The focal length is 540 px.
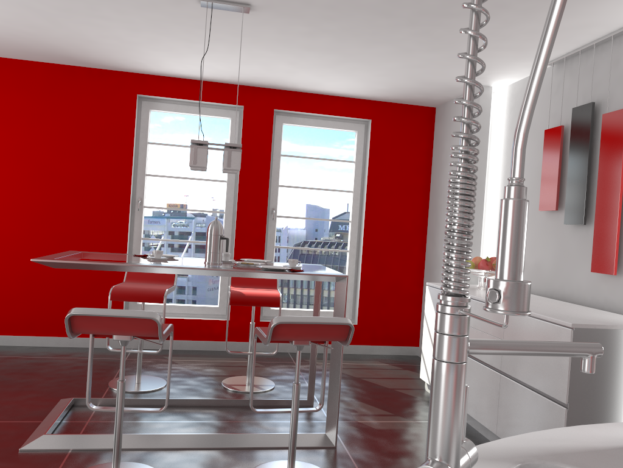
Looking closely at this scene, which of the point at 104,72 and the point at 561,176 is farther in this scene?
the point at 104,72

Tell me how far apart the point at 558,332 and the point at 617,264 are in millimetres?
879

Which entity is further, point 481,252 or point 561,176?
point 481,252

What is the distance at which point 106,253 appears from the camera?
11.5 feet

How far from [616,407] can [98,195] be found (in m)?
4.40

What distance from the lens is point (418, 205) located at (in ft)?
18.5

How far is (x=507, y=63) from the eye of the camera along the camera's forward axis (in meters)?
4.08

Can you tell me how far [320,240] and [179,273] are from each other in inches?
106

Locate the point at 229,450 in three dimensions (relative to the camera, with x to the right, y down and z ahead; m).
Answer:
(-0.45, 1.20, 3.00)

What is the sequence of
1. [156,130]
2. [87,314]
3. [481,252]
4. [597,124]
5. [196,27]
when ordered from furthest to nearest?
[156,130] → [481,252] → [196,27] → [597,124] → [87,314]

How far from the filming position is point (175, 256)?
3.57 m

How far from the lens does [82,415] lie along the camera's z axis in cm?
336

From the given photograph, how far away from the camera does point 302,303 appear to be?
5.56m

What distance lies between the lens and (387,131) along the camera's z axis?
5.55m

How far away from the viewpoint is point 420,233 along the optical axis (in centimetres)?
564

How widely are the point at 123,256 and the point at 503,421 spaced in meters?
2.50

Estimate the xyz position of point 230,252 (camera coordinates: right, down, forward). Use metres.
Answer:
(-0.81, 0.19, 5.41)

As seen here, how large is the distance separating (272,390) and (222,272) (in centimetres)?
152

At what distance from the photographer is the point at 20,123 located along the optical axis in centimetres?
491

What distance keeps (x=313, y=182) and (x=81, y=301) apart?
251 cm

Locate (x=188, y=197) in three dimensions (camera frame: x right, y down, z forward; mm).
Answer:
(-1208, -357, 5318)

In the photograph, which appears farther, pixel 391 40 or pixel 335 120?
pixel 335 120

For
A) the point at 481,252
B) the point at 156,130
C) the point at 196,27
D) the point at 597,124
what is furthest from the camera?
the point at 156,130
